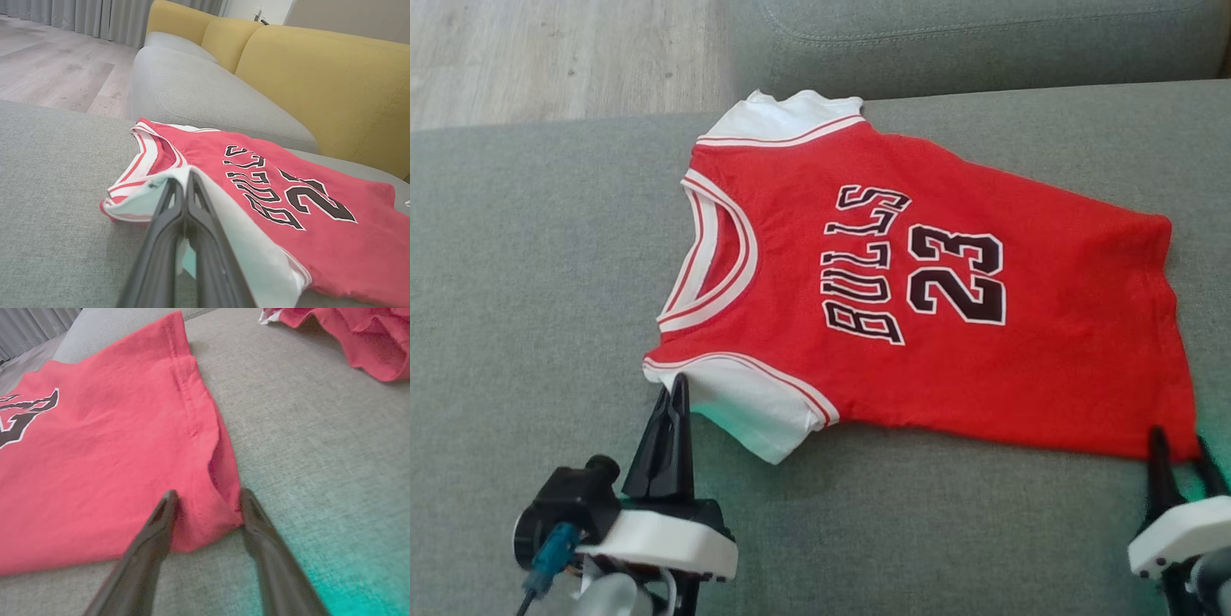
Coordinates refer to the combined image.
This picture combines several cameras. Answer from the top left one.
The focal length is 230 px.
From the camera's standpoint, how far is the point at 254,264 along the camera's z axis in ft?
0.41

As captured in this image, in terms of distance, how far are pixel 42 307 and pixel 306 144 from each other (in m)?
0.76

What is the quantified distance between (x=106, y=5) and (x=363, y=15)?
3.06 metres

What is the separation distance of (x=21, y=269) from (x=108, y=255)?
5.4 cm

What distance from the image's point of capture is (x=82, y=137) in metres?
0.28

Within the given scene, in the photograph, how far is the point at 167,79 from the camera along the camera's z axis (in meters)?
0.77

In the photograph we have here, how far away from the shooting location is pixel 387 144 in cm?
71.4

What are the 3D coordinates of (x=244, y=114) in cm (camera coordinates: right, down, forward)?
(11.2, -11.5, 68.3)

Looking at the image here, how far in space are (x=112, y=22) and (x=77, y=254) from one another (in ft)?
12.07

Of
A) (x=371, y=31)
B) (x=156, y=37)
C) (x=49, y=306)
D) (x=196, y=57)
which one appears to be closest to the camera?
(x=49, y=306)

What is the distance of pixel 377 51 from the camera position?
72.8cm

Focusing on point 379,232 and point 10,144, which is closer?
point 10,144

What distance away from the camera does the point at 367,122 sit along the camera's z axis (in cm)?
70.2

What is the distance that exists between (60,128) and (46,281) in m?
0.21

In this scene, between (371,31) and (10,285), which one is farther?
(371,31)

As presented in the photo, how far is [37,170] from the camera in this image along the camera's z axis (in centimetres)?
20.0

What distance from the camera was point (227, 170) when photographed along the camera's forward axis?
0.981 feet

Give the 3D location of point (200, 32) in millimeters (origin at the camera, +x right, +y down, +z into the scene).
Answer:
(-52, -1361, 2582)

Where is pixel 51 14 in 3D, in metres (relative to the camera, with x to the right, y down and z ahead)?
(-2.032, -1.865, 2.832)

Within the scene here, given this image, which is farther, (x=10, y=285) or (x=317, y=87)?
(x=317, y=87)

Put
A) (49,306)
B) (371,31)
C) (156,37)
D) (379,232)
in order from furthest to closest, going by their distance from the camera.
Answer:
1. (156,37)
2. (371,31)
3. (379,232)
4. (49,306)

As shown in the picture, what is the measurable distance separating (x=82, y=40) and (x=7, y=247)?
319.1 centimetres

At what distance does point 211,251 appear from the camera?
6.7cm
